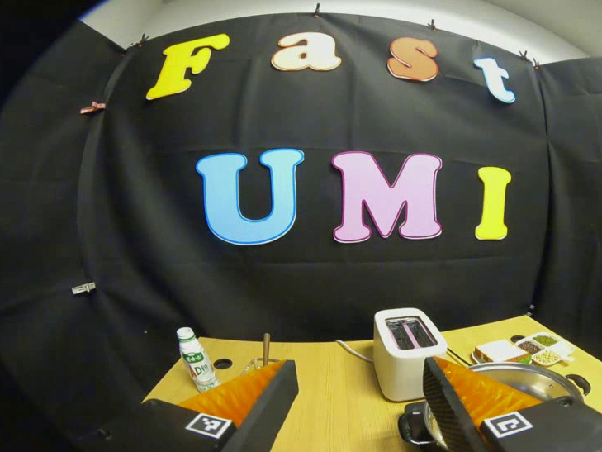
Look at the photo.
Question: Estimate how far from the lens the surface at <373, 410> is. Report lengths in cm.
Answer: That's 39.8 centimetres.

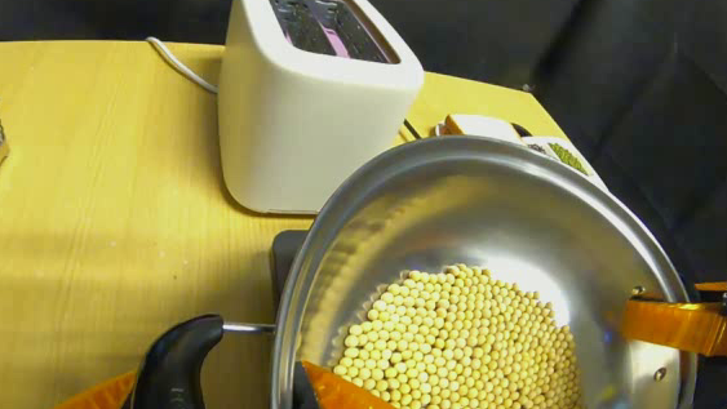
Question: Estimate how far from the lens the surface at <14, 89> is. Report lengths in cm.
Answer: That's 33.3 centimetres.

